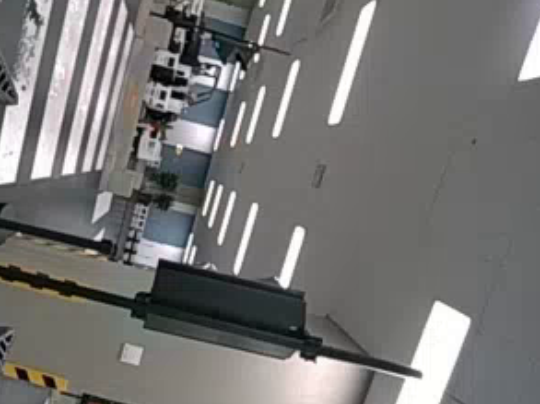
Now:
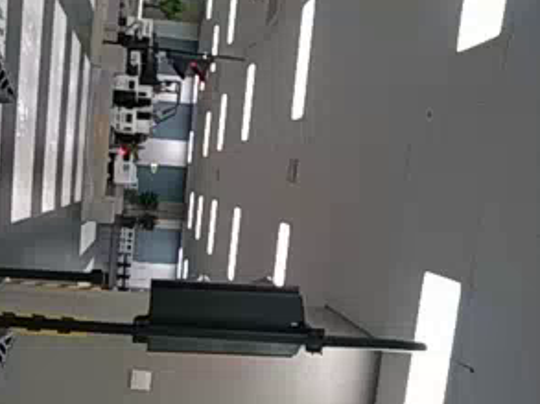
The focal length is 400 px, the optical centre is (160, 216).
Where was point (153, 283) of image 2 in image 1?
[161, 263]
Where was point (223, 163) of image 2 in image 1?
[250, 156]
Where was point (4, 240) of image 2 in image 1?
[21, 196]
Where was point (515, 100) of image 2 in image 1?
out of view
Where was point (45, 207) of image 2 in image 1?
[65, 170]
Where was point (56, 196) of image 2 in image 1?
[78, 161]
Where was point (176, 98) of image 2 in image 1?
[213, 83]
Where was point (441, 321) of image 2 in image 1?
[443, 354]
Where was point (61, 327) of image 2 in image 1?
[63, 289]
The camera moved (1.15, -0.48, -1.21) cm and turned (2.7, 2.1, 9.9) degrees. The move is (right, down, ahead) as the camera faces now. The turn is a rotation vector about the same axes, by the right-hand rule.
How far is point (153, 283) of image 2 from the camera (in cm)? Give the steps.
Same point in image 1: (161, 263)
Lens distortion: small
Corrected for the turn = (161, 263) rotated by (-2.7, -2.1, -9.9) degrees = (156, 283)
Parallax in x = 156 - 153 = 3 px, too small to triangulate
Depth ≈ 186.0 cm
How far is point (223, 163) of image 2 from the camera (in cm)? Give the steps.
Same point in image 1: (250, 156)
Lens distortion: small
Corrected for the turn = (250, 156) rotated by (-2.7, -2.1, -9.9) degrees = (224, 162)
Parallax in x = 224 - 223 = 1 px, too small to triangulate
Depth ≈ 829.1 cm
